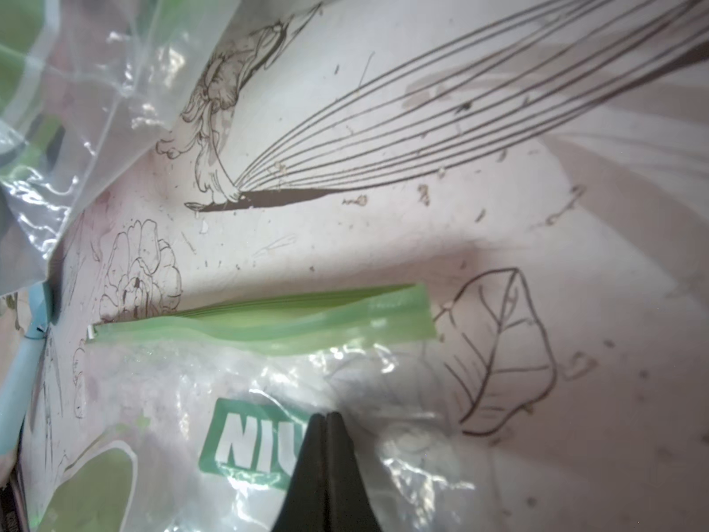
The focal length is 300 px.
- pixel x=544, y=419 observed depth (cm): 7.5
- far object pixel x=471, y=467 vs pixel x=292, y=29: pixel x=292, y=29
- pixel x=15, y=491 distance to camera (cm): 28.4
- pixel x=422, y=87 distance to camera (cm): 9.4
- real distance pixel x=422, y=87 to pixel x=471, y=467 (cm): 10.1
